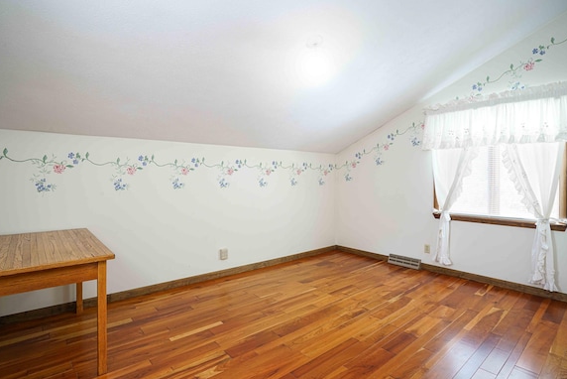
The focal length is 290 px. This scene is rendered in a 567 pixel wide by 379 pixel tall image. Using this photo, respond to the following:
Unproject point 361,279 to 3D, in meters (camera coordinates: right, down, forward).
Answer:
(0.86, 1.00, 3.25)

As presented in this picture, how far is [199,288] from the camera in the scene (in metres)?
2.94

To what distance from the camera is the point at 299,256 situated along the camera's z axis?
4113 millimetres

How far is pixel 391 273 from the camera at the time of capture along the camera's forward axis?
346 cm

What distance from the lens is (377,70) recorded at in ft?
9.01

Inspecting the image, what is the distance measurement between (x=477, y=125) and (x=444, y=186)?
2.36ft

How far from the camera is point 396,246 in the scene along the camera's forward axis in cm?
389

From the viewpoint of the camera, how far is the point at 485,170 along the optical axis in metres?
3.19

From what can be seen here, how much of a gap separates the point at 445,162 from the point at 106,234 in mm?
3639

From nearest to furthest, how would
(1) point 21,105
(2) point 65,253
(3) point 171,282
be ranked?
(2) point 65,253 < (1) point 21,105 < (3) point 171,282

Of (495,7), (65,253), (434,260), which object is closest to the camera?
(65,253)

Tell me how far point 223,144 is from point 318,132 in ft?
3.92

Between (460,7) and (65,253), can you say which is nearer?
(65,253)

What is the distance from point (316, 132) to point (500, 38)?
195 centimetres

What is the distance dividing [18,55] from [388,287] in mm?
3409

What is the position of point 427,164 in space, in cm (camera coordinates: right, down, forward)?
(175, -31, 360)

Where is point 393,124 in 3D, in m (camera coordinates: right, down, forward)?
(1.44, -0.85, 3.91)

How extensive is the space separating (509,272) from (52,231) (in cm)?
424

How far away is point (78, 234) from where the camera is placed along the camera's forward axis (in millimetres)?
2202

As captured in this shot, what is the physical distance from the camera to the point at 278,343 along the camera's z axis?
196 cm

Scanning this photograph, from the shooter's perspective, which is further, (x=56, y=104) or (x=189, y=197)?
(x=189, y=197)

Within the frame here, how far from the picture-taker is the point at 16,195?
2.21m
